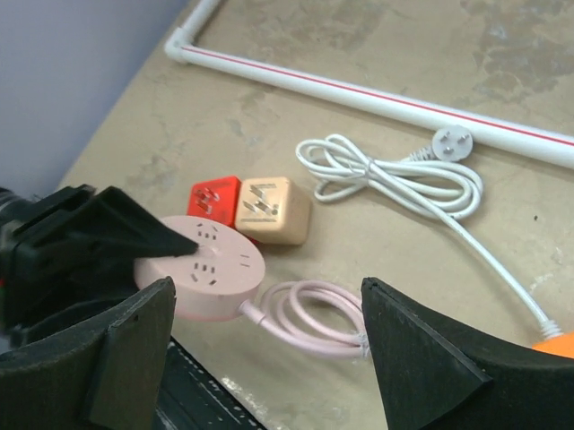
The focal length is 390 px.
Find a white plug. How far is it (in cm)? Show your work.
Pixel: (452, 139)
Edges: (452, 125), (452, 161)
Apparent span = 161 − 125 = 36 px
Real span ≈ 3.3 cm
Depth = focal length × real span / apparent span = 390 × 3.3 / 36 = 35.8 cm
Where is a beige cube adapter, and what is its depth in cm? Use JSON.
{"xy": [273, 215], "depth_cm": 37.2}
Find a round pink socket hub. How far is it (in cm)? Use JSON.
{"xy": [217, 275], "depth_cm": 28.7}
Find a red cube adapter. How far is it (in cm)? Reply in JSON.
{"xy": [214, 194], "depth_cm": 41.3}
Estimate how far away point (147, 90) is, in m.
0.651
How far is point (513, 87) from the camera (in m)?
0.373
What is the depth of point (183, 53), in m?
0.600
